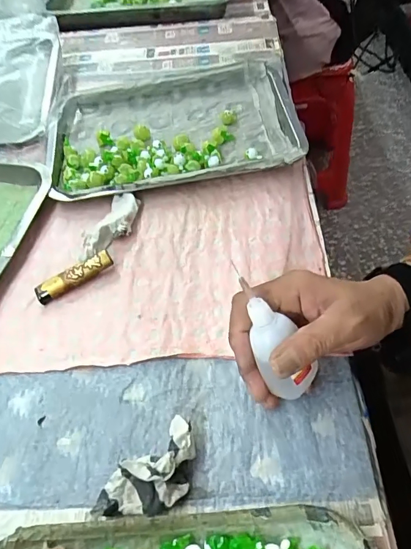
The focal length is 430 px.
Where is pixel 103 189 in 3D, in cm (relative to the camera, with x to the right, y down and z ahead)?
(-11.4, -9.5, 48.3)

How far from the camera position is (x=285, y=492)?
0.313m

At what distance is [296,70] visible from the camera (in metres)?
0.952

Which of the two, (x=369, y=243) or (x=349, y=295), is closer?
(x=349, y=295)

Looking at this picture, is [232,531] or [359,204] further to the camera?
[359,204]

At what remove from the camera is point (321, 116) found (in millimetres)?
1326

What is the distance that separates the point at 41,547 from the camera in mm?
292

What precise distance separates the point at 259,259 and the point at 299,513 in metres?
0.230

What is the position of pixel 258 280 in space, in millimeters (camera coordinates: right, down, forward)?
(52, 6, 426)

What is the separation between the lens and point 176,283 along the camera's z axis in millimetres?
426

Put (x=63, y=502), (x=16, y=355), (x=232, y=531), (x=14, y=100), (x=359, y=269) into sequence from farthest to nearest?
(x=359, y=269), (x=14, y=100), (x=16, y=355), (x=63, y=502), (x=232, y=531)

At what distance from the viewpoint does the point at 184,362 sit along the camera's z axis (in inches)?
14.84

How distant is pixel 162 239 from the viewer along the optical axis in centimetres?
46.0

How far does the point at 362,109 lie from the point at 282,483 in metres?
1.500

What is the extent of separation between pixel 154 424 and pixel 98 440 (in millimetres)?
46

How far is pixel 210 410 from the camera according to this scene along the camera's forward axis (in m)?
0.352

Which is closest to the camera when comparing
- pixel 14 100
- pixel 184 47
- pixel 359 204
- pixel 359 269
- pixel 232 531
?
pixel 232 531

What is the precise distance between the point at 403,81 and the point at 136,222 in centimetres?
148.7

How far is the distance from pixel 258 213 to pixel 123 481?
0.951ft

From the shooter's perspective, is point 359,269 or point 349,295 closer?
point 349,295

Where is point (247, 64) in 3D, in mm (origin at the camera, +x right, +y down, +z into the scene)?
(57, -287, 592)

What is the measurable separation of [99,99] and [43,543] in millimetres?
513

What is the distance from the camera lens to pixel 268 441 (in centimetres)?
33.4
